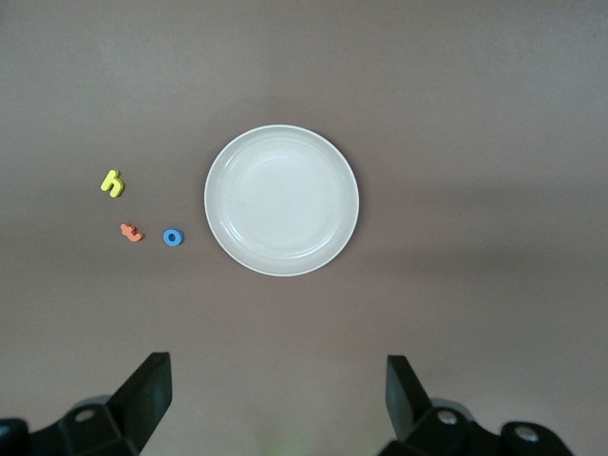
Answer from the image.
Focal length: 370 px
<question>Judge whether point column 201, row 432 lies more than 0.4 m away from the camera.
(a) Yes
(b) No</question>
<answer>a</answer>
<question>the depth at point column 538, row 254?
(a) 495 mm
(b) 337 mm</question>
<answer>a</answer>
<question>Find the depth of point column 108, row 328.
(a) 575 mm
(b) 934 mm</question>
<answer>a</answer>
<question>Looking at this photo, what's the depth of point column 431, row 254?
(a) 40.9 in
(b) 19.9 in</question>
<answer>b</answer>
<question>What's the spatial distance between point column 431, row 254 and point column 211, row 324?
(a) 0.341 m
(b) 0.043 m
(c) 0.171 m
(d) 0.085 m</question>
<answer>a</answer>
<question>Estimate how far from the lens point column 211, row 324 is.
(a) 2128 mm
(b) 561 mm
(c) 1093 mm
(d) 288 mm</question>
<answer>b</answer>
